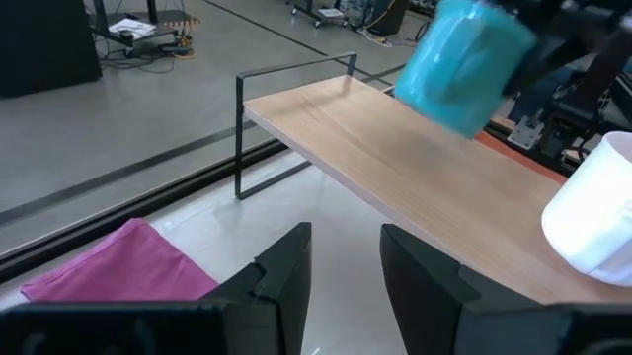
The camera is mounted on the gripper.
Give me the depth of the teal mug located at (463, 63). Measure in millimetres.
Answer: 250
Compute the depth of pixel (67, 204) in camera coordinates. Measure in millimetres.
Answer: 1398
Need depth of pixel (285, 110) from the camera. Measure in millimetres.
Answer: 363
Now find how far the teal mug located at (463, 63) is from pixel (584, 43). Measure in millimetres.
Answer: 103
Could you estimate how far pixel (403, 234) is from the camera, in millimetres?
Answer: 95
